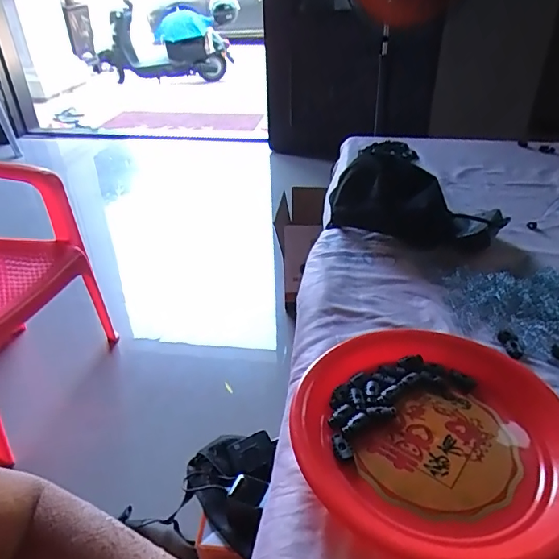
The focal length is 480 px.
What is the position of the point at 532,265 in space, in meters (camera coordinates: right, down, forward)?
(0.353, -0.020, 0.667)

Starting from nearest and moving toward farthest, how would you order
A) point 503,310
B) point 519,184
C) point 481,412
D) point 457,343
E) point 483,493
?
point 483,493, point 481,412, point 457,343, point 503,310, point 519,184

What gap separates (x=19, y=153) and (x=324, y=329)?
237.0 centimetres

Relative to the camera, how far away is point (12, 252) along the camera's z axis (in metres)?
1.093

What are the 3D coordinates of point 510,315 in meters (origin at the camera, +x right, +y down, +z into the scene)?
(0.284, 0.044, 0.588)

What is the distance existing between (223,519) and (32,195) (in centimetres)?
187.8

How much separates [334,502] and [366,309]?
0.881 feet

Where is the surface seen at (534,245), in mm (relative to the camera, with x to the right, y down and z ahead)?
(386, -52, 723)

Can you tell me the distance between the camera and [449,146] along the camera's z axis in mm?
1078

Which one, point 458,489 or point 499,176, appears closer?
point 458,489

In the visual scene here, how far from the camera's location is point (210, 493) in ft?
2.569

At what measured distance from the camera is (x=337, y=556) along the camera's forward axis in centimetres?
37.0

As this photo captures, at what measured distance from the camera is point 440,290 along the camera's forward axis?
63.7 centimetres

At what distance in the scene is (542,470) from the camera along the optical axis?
1.357ft

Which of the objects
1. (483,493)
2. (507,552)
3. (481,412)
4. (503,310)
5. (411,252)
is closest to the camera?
(507,552)

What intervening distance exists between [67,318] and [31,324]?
105 mm

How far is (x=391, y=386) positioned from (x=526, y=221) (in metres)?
0.452

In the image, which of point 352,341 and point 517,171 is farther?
point 517,171

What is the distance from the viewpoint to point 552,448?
0.423 m

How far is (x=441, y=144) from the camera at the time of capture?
108.7cm

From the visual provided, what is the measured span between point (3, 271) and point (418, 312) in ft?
3.096

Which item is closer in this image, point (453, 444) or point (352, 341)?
point (453, 444)

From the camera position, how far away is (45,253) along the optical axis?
3.534 ft
